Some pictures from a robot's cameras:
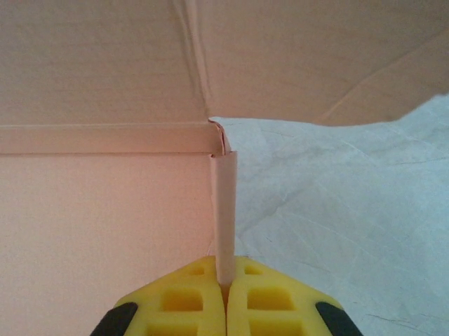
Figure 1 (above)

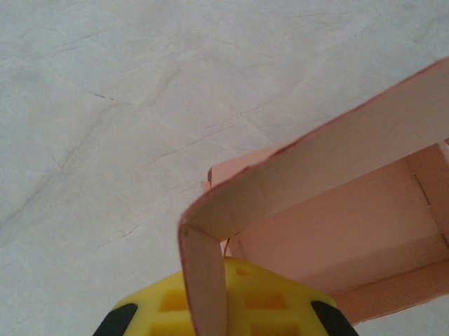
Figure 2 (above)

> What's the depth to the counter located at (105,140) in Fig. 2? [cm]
21.9 cm
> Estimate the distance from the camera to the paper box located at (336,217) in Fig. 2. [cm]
19.2 cm
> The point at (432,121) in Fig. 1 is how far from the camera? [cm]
16.9 cm
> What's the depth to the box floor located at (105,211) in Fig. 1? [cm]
11.7 cm
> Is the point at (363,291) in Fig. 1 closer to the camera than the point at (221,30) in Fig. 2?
yes
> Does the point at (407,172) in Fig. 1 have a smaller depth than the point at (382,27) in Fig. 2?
yes
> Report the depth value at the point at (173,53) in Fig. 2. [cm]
23.3 cm
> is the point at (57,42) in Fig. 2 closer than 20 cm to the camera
no
